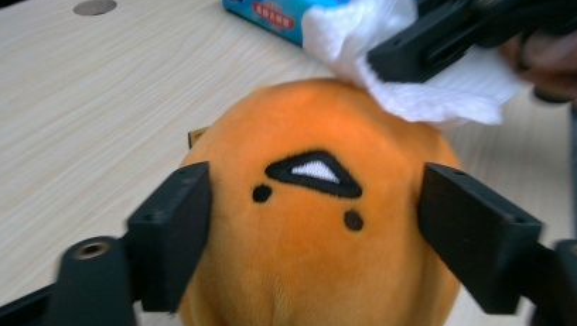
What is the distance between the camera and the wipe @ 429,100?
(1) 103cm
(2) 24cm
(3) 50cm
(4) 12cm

4

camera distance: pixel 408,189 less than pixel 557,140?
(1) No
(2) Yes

2

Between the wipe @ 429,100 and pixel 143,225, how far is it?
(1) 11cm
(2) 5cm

1

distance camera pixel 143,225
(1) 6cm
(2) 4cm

1

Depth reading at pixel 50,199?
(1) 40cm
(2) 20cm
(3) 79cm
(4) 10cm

2

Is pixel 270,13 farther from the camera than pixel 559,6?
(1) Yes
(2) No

1

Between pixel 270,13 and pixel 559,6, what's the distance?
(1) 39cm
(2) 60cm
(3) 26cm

3

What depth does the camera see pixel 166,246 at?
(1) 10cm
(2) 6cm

2

